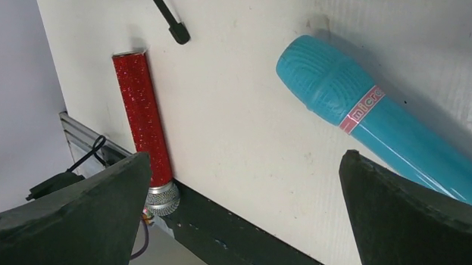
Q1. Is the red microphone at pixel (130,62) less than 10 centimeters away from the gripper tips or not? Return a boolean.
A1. false

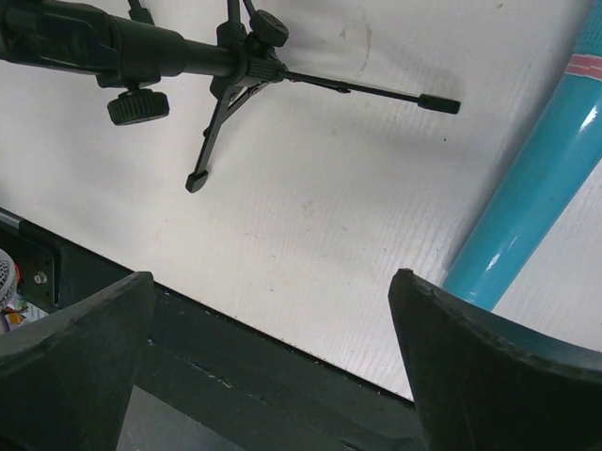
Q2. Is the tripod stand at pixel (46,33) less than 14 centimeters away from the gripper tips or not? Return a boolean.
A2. true

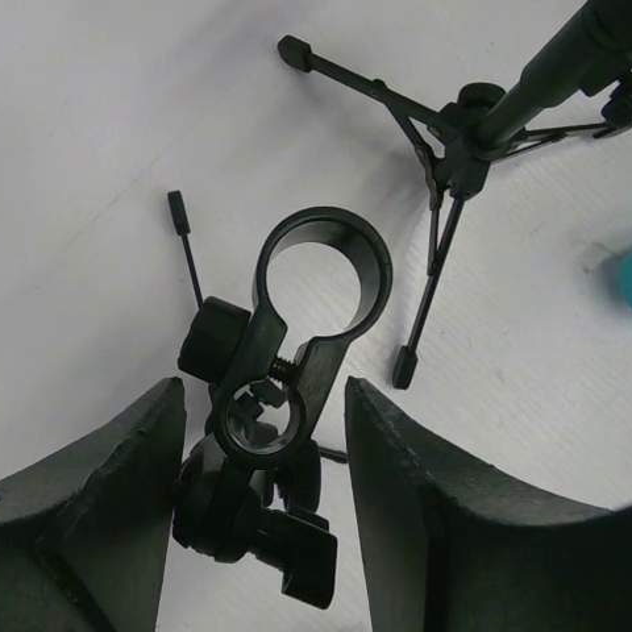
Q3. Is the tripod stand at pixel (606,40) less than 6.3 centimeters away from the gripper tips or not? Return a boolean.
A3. false

